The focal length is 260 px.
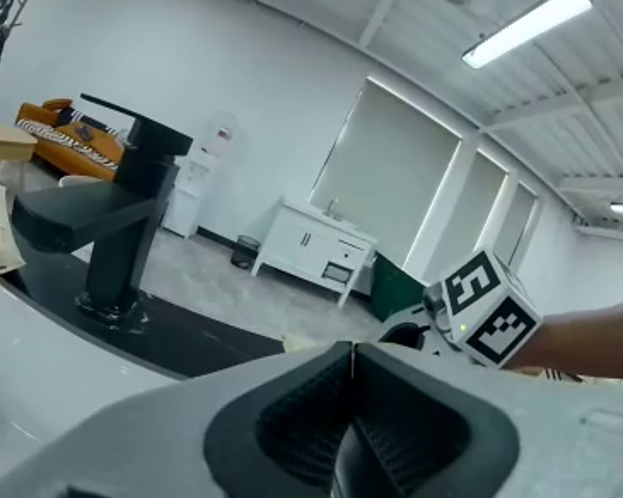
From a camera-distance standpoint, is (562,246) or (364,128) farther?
(562,246)

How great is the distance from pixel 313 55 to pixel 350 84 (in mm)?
567

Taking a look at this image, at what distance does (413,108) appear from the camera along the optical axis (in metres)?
2.788

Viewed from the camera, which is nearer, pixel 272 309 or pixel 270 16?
pixel 272 309

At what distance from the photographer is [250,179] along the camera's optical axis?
2.825 m

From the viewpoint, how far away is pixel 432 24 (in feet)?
5.560

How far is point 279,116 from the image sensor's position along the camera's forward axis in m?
2.675

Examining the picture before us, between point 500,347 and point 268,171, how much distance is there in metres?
2.884

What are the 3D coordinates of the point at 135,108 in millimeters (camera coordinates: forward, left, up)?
(2482, 2095, 1541)

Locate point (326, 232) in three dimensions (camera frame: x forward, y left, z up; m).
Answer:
(2.493, -0.147, 0.157)

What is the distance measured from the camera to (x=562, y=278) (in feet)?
11.269

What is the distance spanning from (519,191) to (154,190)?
455.5 centimetres

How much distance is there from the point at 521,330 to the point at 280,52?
3312 mm

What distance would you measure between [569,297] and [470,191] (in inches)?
114.90

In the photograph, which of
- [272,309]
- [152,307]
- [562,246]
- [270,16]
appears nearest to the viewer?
[152,307]

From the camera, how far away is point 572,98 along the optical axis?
1381mm

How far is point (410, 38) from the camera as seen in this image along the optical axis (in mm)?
2033

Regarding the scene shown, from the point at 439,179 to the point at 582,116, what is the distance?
1.901 m

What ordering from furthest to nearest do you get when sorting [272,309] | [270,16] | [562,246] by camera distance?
[562,246]
[270,16]
[272,309]

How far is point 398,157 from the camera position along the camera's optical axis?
294.5 cm

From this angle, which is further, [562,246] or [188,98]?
[562,246]

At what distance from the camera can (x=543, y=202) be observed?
10.169ft

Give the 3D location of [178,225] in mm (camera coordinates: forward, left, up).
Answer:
(2570, 1380, 213)
